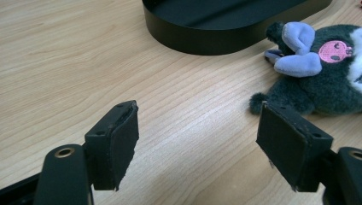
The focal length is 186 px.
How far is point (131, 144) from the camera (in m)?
0.089
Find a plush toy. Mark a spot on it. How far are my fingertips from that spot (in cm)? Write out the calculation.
Where the fingertips would meet: at (197, 113), depth ≈ 11.2 cm
Plush toy: at (325, 80), depth ≈ 12.7 cm
Forward = object depth - fingertip depth = 12.7 - 11.2 = 1.5 cm
Right of the fingertips ≈ 9.0 cm
Down from the fingertips ≈ -2.2 cm
Total distance = √(forward² + right² + down²) = √(1.5² + 9.0² + (-2.2)²) = 9.4 cm
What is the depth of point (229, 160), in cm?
13.1
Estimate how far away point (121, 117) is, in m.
0.082
